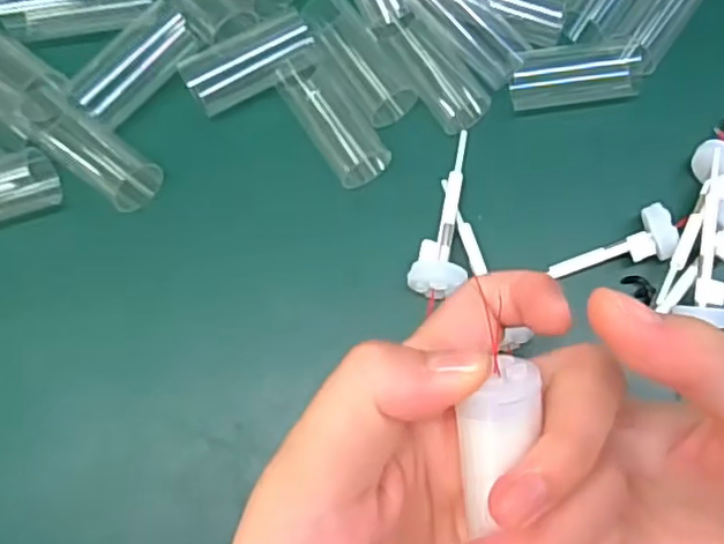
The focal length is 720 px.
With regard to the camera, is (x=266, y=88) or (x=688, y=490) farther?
(x=266, y=88)

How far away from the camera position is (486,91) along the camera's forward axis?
0.27 meters

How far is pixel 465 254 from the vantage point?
264 mm

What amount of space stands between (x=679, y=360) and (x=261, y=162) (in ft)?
0.65

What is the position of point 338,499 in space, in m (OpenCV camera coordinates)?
(-0.004, 0.048, 0.155)

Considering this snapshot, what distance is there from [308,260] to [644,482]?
164mm

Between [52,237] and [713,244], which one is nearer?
[713,244]

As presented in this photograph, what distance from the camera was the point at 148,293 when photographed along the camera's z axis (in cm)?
30.7

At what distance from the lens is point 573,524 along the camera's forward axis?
0.16 m

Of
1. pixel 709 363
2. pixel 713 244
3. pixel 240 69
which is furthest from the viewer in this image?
pixel 240 69

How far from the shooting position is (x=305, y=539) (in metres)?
0.15

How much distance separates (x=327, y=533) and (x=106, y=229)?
0.605ft

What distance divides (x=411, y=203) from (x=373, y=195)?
0.050 feet

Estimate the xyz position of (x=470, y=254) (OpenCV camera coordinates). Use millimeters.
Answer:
(41, -6, 264)

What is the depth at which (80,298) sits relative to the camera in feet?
1.01

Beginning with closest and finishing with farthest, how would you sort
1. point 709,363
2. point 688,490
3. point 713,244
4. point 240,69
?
1. point 709,363
2. point 688,490
3. point 713,244
4. point 240,69

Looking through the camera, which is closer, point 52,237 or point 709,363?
point 709,363

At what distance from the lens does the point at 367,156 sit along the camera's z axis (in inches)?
10.70

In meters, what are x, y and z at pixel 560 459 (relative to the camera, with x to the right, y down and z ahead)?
(0.044, 0.042, 0.153)

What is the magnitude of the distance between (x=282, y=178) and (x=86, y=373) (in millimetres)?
110

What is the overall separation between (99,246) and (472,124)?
0.15 metres

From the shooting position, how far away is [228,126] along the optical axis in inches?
11.70

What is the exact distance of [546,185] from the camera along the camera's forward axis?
27.2 cm
